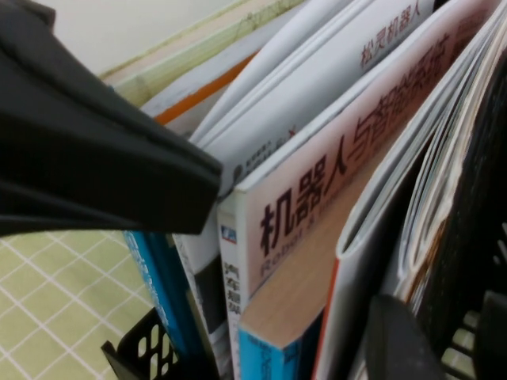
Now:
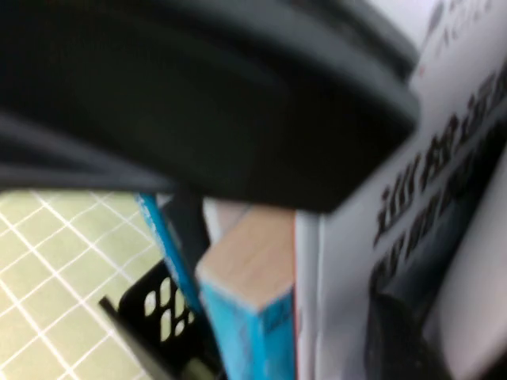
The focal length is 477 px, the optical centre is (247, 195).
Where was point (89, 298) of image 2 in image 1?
[75, 346]
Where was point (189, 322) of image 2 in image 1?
[173, 363]
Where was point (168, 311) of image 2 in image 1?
[155, 354]
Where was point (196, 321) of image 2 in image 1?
[179, 362]
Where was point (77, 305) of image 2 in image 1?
[65, 353]
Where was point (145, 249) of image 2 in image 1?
[125, 300]
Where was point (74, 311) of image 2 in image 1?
[63, 359]
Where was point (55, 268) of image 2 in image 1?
[41, 321]
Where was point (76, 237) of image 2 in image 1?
[59, 290]
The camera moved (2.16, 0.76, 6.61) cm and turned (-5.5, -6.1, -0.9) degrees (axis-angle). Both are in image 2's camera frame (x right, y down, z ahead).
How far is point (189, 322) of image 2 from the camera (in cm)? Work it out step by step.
Same point in image 1: (173, 363)
Lens distortion: small
With the camera's turn undone = (173, 363) rotated by (5.5, 6.1, 0.9) degrees = (224, 311)
Shift in x = 224 - 189 = 35 px
Pixels from centre = 224 - 247 = -23 px
Depth = (focal length * move right - pixels from centre * move ahead) / shift = (477 * 2.16 - (-23) * 6.61) / 35 = (1030.32 - (-152.03)) / 35 = 1182.35 / 35 = 33.8 cm
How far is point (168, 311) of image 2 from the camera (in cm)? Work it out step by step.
Same point in image 1: (155, 354)
Lens distortion: small
With the camera's turn undone = (155, 354) rotated by (5.5, 6.1, 0.9) degrees = (207, 302)
Shift in x = 207 - 168 = 39 px
Pixels from centre = 207 - 247 = -40 px
Depth = (focal length * move right - pixels from centre * move ahead) / shift = (477 * 2.16 - (-40) * 6.61) / 39 = (1030.32 - (-264.4)) / 39 = 1294.72 / 39 = 33.2 cm
